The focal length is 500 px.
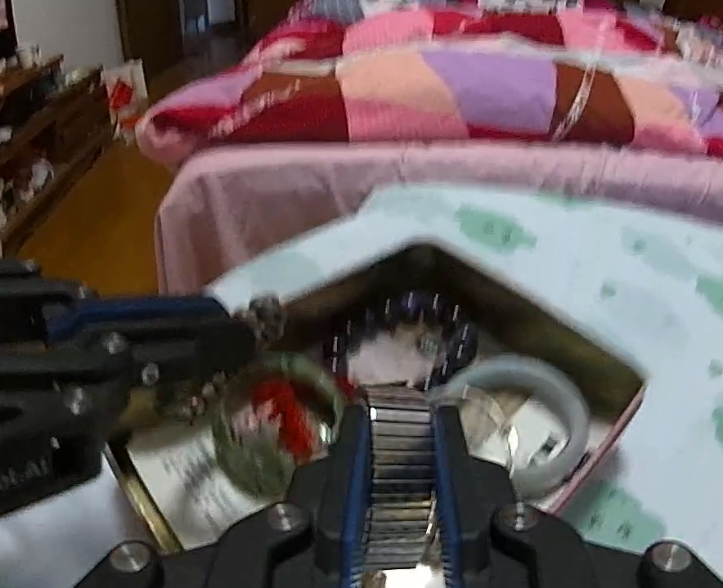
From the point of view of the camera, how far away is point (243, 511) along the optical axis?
7.47 inches

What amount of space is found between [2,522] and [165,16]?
12.990 ft

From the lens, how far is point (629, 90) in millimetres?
859

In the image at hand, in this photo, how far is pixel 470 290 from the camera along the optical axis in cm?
26.4

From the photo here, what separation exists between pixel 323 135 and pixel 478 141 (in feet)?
0.876

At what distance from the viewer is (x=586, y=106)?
824mm

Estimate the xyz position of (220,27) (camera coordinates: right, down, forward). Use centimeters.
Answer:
(-136.6, -250.3, 412.9)

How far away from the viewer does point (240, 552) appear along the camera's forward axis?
0.230ft

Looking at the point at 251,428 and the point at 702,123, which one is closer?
the point at 251,428

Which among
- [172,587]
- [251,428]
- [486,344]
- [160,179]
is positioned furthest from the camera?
[160,179]

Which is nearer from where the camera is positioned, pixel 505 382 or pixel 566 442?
pixel 566 442

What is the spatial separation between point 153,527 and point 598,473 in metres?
0.196

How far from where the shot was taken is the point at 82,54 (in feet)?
7.526

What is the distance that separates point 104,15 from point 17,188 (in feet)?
5.463

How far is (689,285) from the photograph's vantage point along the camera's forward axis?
0.297 meters

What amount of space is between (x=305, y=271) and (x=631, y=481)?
0.224 meters

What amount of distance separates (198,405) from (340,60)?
2.924 feet

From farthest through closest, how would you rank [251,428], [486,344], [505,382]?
[486,344]
[505,382]
[251,428]

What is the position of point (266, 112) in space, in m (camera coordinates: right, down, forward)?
(-0.169, -0.315, 0.825)

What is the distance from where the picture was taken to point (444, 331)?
271 mm

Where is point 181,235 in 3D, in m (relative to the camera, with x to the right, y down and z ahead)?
(-0.321, -0.103, 0.853)

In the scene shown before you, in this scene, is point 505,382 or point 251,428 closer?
point 251,428

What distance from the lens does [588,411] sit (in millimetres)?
218
